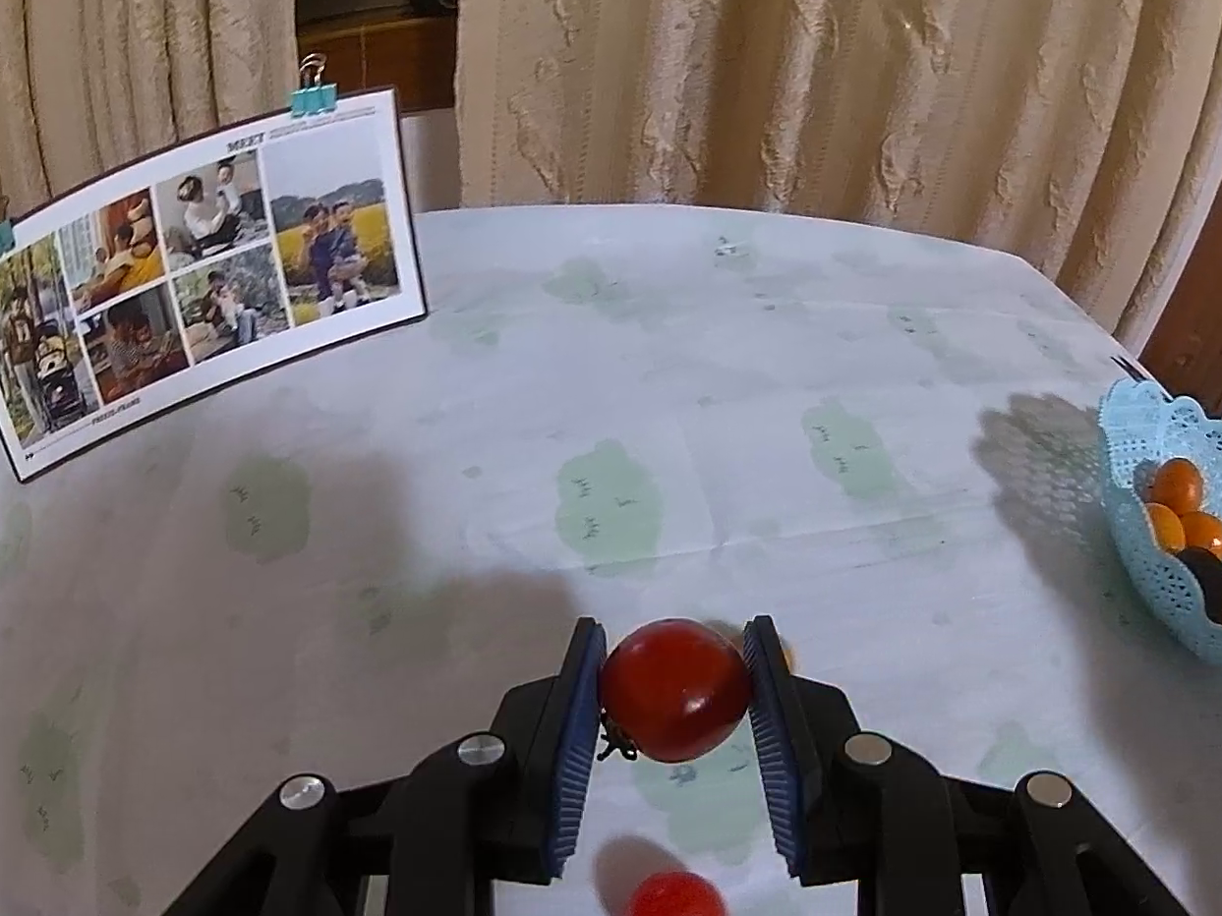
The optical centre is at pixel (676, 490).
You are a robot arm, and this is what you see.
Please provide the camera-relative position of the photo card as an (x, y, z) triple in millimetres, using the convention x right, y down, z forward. (-260, -110, 234)
